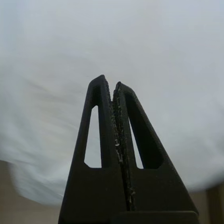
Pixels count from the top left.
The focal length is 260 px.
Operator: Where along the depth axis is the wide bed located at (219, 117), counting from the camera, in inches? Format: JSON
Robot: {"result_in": 14.1}
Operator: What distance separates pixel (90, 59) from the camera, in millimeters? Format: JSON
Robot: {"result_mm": 300}
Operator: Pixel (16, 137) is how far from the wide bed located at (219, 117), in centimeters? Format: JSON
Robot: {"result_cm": 27.4}
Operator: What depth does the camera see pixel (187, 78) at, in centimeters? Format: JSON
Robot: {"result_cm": 33.0}
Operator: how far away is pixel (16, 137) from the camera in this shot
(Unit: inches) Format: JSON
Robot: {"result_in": 13.0}
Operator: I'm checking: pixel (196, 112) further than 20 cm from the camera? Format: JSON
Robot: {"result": true}
